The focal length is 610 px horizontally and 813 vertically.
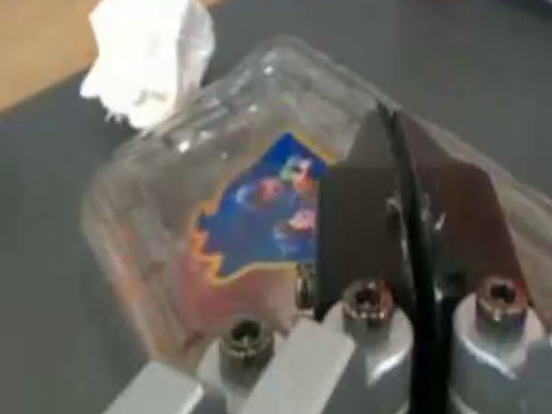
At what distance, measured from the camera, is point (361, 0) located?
38.7 centimetres

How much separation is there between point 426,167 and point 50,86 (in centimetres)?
33.8

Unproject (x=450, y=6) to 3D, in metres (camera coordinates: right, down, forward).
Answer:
(0.105, -0.091, 0.351)

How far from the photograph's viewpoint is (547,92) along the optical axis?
0.904ft

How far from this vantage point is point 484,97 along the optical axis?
0.937 feet

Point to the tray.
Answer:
(239, 202)

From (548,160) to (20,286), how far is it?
22.5 centimetres

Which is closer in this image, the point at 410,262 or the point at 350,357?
the point at 350,357

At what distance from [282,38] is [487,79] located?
5.30 inches

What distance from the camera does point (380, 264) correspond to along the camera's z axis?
10.6 centimetres

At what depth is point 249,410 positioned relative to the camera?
0.077m

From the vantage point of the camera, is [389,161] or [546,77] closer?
[389,161]

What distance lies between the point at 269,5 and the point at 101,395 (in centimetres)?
25.6

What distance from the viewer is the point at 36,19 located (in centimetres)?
50.4

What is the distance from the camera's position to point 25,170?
33.3 centimetres

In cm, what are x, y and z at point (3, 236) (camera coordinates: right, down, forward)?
(-12.4, 0.9, 29.2)

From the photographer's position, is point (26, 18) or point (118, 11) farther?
point (26, 18)

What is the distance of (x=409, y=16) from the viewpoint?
356 millimetres
